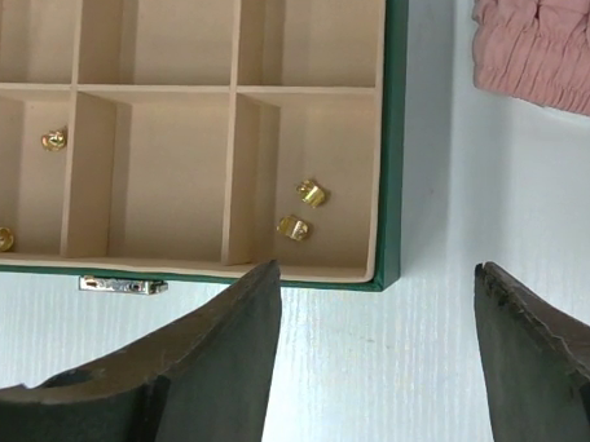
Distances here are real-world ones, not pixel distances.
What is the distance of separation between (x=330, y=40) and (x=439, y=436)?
0.658ft

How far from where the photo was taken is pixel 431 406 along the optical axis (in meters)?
0.264

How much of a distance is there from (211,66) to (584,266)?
21.1 centimetres

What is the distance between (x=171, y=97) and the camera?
0.280 meters

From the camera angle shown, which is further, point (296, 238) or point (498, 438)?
point (296, 238)

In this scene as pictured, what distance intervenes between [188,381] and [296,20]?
23.6cm

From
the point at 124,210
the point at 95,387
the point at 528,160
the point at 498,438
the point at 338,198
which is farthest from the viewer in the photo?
the point at 124,210

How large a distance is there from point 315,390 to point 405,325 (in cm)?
5.6

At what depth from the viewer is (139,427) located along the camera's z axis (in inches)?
2.64

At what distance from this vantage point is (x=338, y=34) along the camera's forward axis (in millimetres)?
276

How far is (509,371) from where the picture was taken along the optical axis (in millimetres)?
104

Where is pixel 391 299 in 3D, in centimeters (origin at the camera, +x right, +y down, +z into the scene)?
(4.8, 3.8, 27.0)

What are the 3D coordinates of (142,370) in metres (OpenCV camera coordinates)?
(-0.021, 0.021, 0.082)

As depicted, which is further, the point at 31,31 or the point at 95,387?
the point at 31,31

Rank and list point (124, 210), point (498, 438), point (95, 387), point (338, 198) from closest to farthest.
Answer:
point (95, 387) → point (498, 438) → point (338, 198) → point (124, 210)

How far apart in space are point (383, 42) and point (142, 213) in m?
0.158

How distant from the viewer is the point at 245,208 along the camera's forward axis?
0.890ft

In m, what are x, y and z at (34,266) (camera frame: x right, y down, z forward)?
(-0.112, 0.020, 0.263)

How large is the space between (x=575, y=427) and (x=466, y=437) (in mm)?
210

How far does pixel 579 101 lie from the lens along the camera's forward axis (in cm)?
22.5

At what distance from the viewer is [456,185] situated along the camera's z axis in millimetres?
262

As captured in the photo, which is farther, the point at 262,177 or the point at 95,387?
the point at 262,177

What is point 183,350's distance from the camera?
0.091 m
